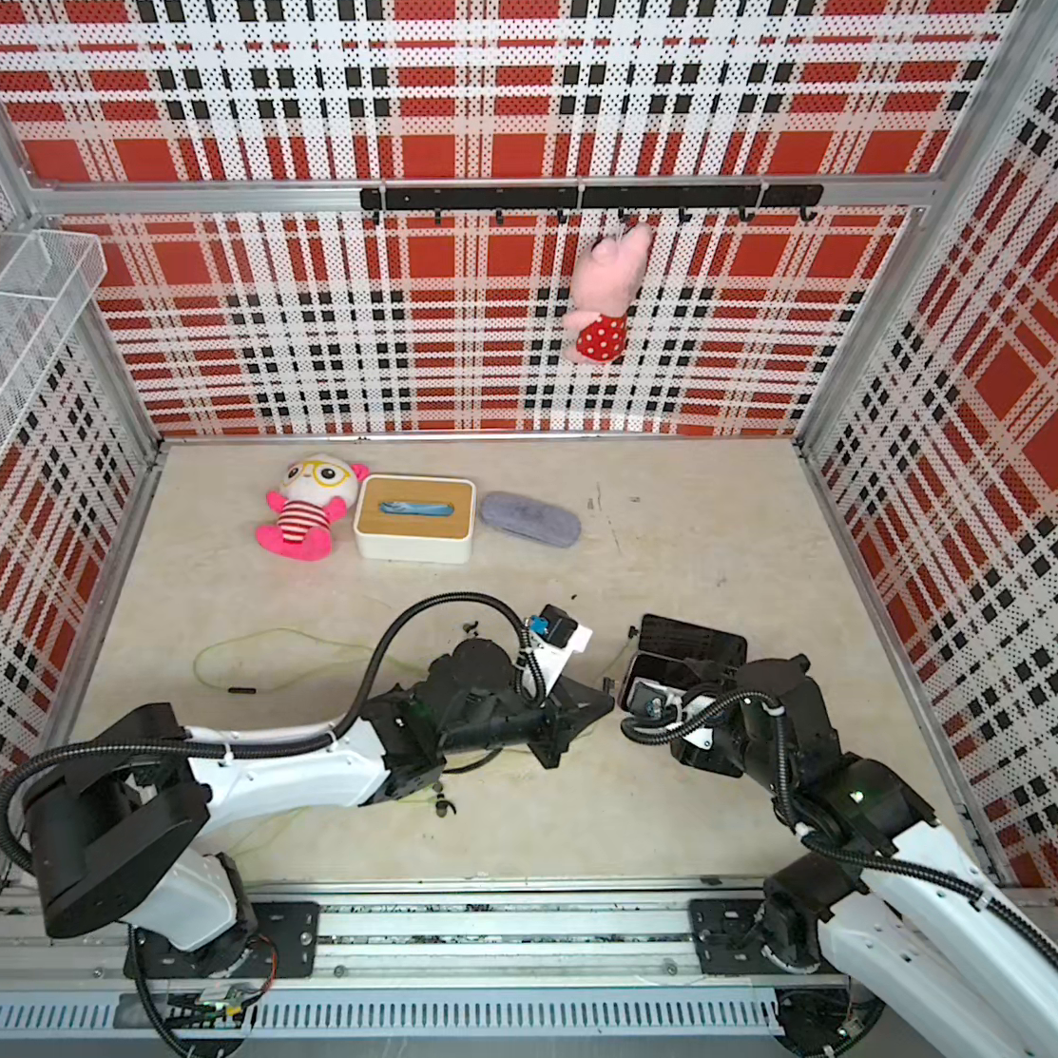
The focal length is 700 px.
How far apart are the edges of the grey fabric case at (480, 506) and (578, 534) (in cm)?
15.8
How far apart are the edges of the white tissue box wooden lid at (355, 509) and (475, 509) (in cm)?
18.5
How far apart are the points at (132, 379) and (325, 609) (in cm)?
52.3
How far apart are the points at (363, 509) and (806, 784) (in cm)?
68.4
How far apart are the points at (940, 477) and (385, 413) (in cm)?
85.9
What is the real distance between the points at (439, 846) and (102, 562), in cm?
70.9
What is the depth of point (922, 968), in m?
0.568
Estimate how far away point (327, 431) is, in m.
1.288
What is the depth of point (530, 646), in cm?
66.7
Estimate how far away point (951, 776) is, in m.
0.911
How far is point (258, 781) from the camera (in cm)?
48.8
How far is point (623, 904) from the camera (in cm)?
78.3
